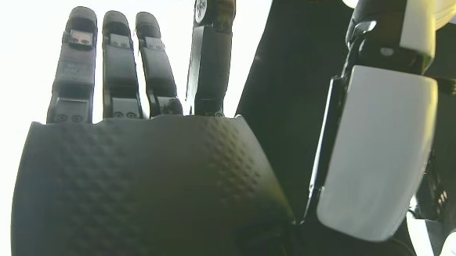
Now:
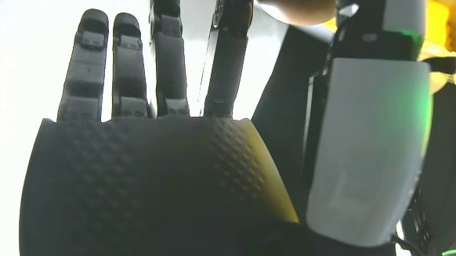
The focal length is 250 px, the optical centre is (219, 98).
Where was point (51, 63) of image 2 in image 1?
out of view
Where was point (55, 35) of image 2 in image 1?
out of view
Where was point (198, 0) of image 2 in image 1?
out of view
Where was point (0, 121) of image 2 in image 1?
out of view
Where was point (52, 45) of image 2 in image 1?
out of view
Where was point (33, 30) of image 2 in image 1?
out of view
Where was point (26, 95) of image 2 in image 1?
out of view
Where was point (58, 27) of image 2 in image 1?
out of view
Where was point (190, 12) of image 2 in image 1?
out of view
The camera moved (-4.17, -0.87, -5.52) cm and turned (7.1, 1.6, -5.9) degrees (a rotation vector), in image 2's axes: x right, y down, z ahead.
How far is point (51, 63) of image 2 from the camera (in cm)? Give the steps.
Same point in image 1: out of view, so can't triangulate
Depth ≈ 30.9 cm
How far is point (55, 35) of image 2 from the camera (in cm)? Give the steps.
Same point in image 1: out of view, so can't triangulate
Depth ≈ 30.3 cm
